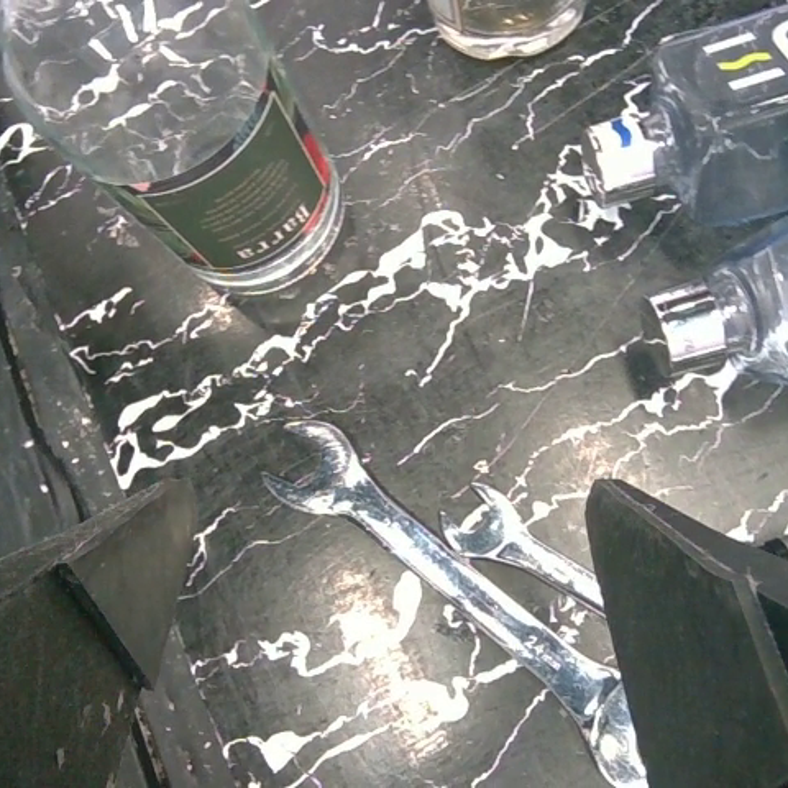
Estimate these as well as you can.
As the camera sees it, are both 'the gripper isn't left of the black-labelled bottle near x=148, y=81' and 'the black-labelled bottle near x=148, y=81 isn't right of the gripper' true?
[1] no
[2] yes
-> 2
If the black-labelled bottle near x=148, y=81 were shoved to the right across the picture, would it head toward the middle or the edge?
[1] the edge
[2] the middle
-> 2
